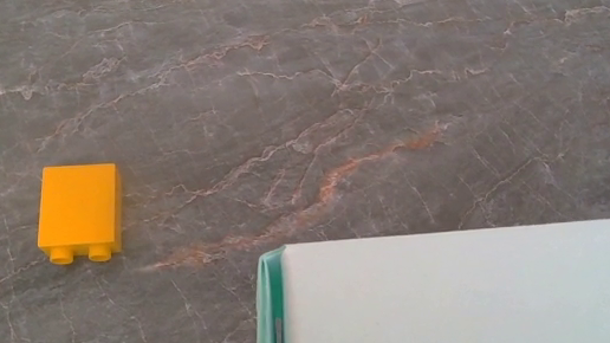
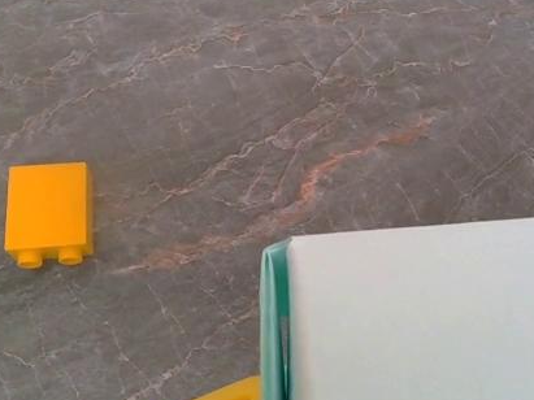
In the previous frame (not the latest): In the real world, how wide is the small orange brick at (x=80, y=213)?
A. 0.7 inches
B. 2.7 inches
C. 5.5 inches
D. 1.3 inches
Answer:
D
